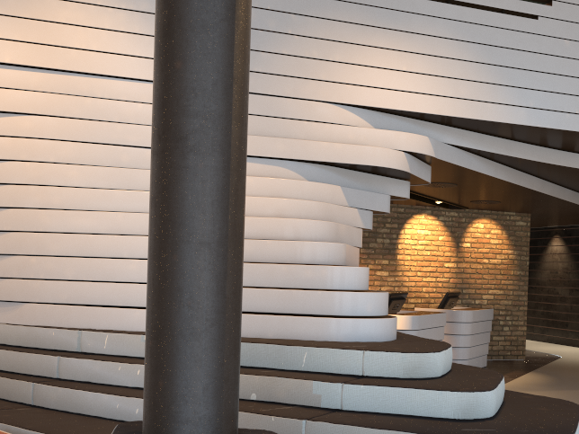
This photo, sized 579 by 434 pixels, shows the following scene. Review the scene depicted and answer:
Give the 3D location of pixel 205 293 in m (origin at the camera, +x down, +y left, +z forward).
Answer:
(0.29, 0.32, 3.00)

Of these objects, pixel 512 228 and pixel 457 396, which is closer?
pixel 457 396

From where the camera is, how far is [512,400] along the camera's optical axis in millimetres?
5260

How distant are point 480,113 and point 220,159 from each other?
4984mm

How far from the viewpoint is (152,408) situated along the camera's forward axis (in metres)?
3.02

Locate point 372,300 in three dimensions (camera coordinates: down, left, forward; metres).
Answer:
(0.60, -0.59, 5.61)

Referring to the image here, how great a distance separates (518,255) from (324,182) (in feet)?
24.2

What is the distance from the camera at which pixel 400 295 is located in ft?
33.0

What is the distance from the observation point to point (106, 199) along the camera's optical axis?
6.29 m

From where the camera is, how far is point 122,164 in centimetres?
646

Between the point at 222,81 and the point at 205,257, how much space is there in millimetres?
670

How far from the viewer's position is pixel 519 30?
771cm

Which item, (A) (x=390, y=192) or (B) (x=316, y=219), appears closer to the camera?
(B) (x=316, y=219)

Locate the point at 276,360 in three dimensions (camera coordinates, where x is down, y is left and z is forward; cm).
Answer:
(94, 9, 512)

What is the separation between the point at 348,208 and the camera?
7035mm

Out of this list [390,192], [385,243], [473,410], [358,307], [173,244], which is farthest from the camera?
[385,243]

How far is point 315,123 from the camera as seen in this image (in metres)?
7.00

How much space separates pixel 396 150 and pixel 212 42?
4309mm

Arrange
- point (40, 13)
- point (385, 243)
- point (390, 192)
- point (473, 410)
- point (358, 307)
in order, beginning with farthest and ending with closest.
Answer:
1. point (385, 243)
2. point (390, 192)
3. point (40, 13)
4. point (358, 307)
5. point (473, 410)

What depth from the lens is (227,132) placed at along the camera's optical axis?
308cm

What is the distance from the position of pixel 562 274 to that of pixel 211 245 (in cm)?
1508

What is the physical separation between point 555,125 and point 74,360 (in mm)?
5049

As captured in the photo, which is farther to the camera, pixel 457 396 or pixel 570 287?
pixel 570 287
